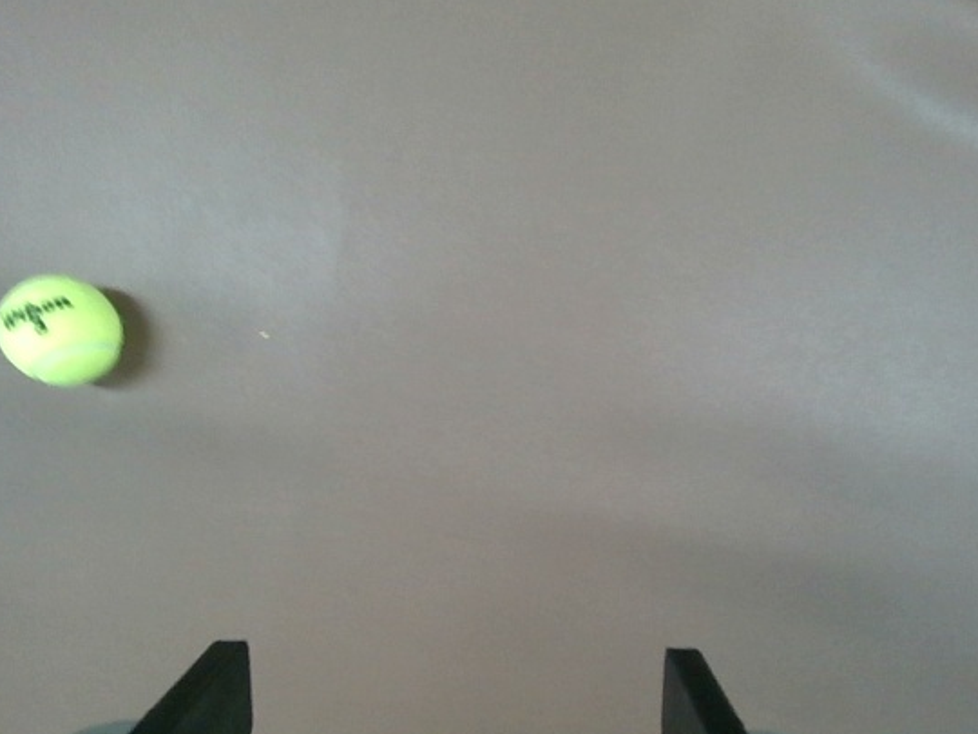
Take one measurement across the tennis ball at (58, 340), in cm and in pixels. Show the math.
Physical size: about 6.8 cm
Edge pixels: (58, 276), (58, 385)
Apparent size = 385 - 276 = 109 px
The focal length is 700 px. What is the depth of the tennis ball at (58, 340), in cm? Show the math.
Distance = focal length * physical size / apparent size = 700 * 6.8 / 109 = 43.7 cm
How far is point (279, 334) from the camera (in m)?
0.481
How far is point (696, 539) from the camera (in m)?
0.498
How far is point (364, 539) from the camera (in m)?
0.498
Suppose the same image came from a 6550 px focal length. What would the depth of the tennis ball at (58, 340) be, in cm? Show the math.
Distance = focal length * physical size / apparent size = 6550 * 6.8 / 109 = 408.6 cm
